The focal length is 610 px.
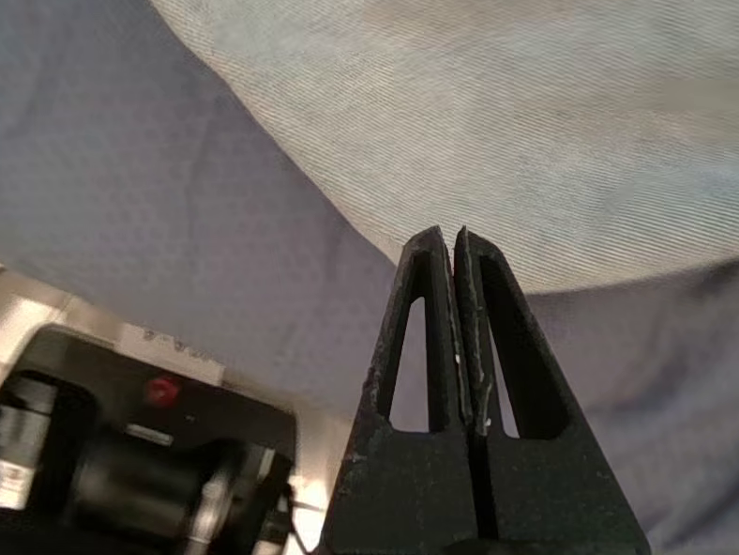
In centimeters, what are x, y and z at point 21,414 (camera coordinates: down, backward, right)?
(14.9, -67.3, -37.9)

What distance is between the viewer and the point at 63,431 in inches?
26.65

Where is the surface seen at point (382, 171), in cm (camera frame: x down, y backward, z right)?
(-3.2, -18.2, 0.4)

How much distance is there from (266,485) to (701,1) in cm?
63.1

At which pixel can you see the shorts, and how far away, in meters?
(591, 89), 0.169 meters

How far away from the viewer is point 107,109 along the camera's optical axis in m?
0.222

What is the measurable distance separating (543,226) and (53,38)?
0.183 meters

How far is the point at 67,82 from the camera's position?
0.221 m

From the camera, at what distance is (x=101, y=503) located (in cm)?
70.0

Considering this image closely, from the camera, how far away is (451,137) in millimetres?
178

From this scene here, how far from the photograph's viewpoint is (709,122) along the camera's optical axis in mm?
168

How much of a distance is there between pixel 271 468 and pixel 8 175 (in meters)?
0.499

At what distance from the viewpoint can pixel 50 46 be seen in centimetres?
21.9

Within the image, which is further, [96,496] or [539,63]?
[96,496]

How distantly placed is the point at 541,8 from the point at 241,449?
0.594m

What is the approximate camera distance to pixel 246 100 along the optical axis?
0.606ft

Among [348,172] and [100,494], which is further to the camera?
[100,494]

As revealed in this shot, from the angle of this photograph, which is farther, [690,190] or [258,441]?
[258,441]
